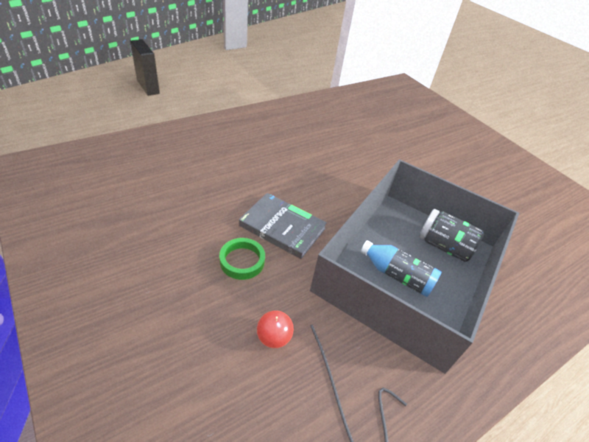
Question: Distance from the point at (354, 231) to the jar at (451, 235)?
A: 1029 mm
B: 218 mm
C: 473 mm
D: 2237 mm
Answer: B

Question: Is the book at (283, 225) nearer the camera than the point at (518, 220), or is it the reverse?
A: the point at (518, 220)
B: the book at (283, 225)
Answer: B

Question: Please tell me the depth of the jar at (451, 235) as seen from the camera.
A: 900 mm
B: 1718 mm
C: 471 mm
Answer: A

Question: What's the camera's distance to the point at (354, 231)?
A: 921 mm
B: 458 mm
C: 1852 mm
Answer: A

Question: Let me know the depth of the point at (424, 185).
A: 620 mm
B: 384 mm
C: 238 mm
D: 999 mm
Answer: D

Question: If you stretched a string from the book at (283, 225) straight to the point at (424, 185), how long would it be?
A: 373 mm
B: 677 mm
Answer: A

